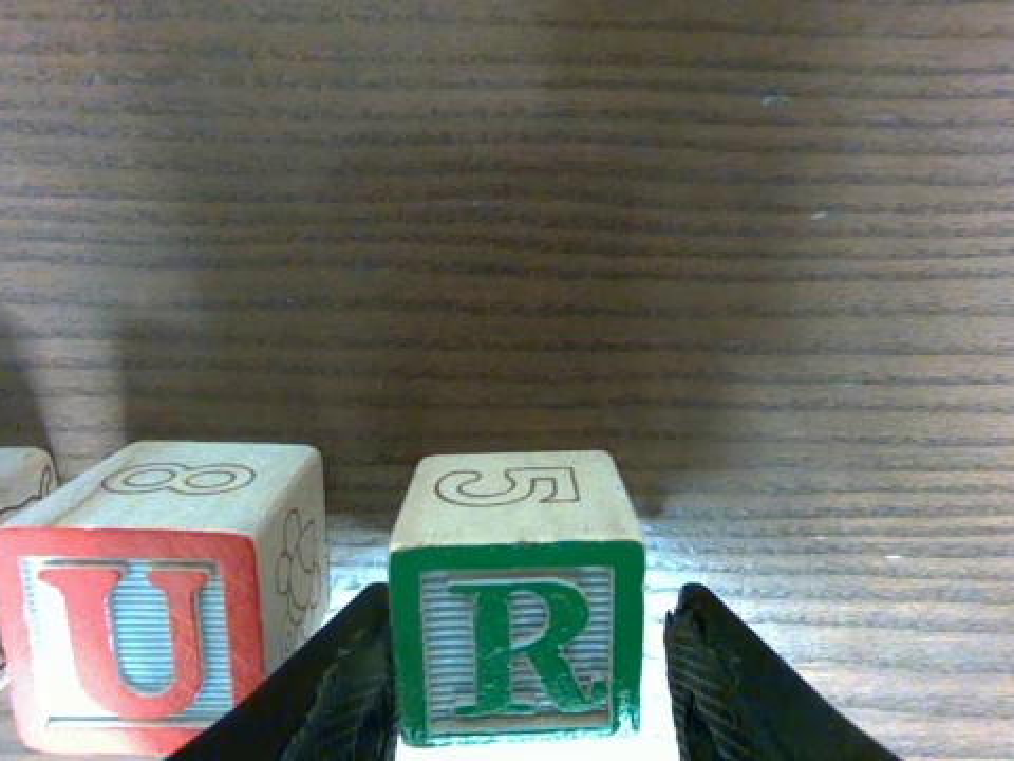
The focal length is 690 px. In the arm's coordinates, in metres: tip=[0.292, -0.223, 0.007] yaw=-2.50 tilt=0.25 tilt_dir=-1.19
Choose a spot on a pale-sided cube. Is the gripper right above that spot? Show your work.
Pale-sided cube: at (516, 561)
Going straight down, the gripper lands at: (522, 624)
Error right in the picture ≈ -0.001 m
Error up in the picture ≈ 0.015 m
Picture right, in the arm's axes = (cos(yaw), sin(yaw)) = (cos(-2.50), sin(-2.50)) = (-0.801, -0.598)
Picture up, in the arm's axes = (-sin(yaw), cos(yaw)) = (0.598, -0.801)
Move = error right · picture right + error up · picture up = -0.001 · (-0.801, -0.598) + 0.015 · (0.598, -0.801) = (0.010, -0.011) m
Target = tip + move = (0.292, -0.223) + (0.010, -0.011) = (0.302, -0.234) m
Length of the move = √(0.010² + (-0.011)²) = 0.015 m
Lined up (within 0.02 m)? 0.015 < 0.02, so yes
